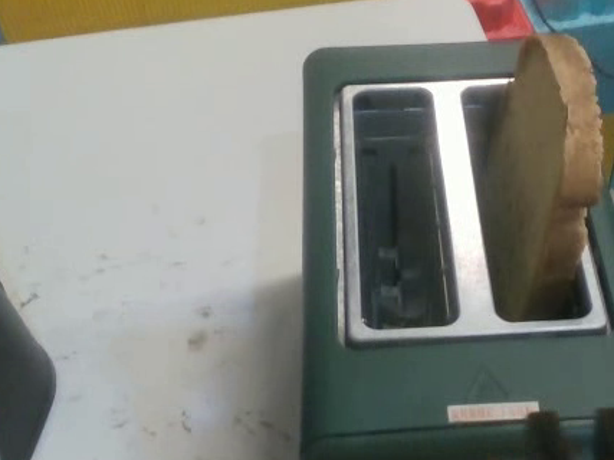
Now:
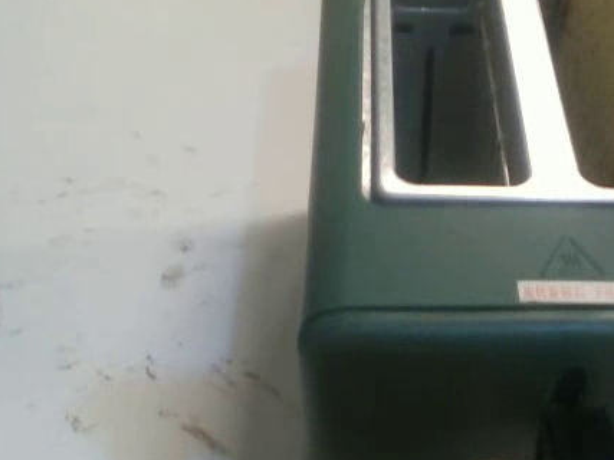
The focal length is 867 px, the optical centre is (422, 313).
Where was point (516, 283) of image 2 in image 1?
[447, 408]
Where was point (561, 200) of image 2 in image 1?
[481, 335]
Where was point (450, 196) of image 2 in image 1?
[401, 337]
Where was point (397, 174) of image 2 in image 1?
[363, 321]
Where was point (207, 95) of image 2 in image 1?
[212, 167]
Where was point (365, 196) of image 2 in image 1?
[341, 341]
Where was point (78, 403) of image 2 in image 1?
[131, 456]
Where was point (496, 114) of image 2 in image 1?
[440, 244]
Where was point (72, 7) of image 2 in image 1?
[88, 87]
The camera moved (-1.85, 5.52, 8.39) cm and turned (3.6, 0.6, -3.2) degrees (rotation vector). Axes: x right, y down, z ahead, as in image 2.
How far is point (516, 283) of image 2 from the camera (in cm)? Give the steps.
Match in image 1: (447, 408)
Lens distortion: small
With the camera's turn undone = (447, 408) rotated by (-3.6, -0.6, 3.2) degrees = (431, 465)
Shift in y = 465 - 283 = 182 px
Pixels from centre = 465 - 313 = 152 px
Depth = (focal length * move down - pixels from centre * move ahead) / shift = (867 * 5.52 - 152 * 8.39) / 182 = (4785.84 - 1275.28) / 182 = 3510.56 / 182 = 19.3 cm
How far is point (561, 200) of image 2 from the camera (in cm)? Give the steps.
Match in image 1: (481, 335)
Lens distortion: small
With the camera's turn undone = (481, 335) rotated by (-3.6, -0.6, 3.2) degrees = (469, 393)
Shift in y = 393 - 200 = 193 px
Pixels from centre = 393 - 313 = 80 px
Depth = (focal length * move down - pixels from centre * move ahead) / shift = (867 * 5.52 - 80 * 8.39) / 193 = (4785.84 - 671.2) / 193 = 4114.64 / 193 = 21.3 cm
